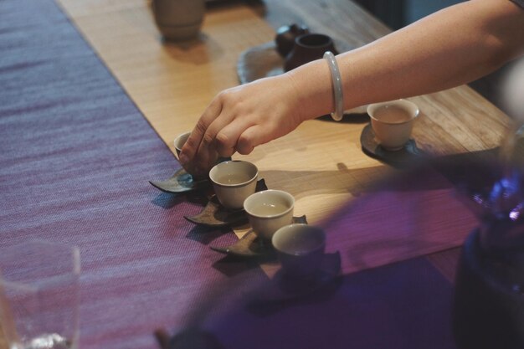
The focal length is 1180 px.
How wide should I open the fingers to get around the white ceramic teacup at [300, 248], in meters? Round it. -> 0.05 m
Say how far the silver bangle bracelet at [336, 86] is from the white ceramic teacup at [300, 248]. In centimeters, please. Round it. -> 25 cm
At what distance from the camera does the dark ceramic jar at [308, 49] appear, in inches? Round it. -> 60 in
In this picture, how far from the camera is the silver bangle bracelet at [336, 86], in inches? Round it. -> 53 in
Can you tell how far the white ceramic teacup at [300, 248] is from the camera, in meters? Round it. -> 1.17 m
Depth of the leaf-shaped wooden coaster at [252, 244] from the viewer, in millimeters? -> 1235 mm
